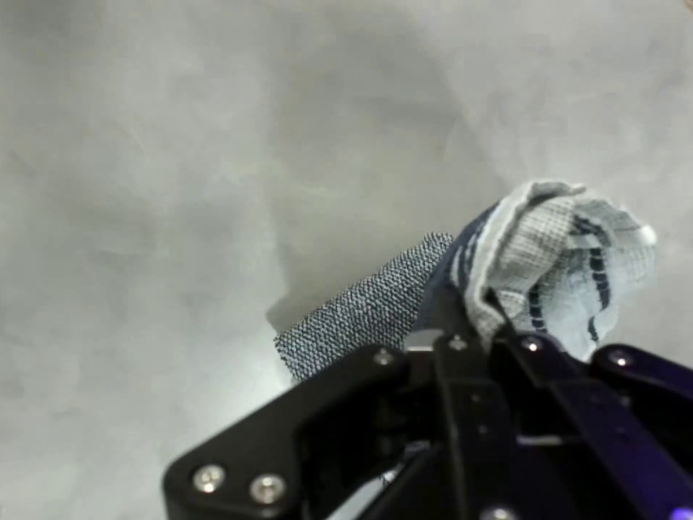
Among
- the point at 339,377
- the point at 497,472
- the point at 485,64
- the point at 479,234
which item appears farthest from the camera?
the point at 485,64

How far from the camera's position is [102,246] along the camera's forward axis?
35.6 centimetres

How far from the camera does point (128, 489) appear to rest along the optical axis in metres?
0.381

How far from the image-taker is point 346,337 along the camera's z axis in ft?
1.173

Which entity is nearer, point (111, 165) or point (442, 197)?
point (111, 165)

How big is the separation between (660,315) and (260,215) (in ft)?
1.185

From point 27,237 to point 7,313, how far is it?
50 millimetres

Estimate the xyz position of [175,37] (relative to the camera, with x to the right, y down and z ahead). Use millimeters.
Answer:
(-110, -143, 348)

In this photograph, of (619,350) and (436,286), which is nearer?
(619,350)

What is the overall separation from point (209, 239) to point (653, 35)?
1.273ft

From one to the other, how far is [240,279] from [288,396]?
0.279 meters

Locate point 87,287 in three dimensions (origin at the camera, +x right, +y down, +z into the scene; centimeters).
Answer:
(-17.0, 1.8, 35.8)

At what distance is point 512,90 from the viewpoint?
402 millimetres

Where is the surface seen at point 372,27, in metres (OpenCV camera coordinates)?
(0.018, -0.164, 0.374)

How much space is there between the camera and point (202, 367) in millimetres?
381

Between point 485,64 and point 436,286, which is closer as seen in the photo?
point 436,286

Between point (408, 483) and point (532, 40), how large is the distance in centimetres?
39.8

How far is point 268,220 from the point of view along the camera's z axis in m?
0.377

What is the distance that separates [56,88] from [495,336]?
322mm

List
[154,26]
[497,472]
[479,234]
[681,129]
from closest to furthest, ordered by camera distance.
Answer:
[497,472] → [479,234] → [154,26] → [681,129]

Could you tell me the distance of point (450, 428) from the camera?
9.0 cm

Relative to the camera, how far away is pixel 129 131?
35.0 centimetres

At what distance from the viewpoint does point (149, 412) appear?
14.86 inches
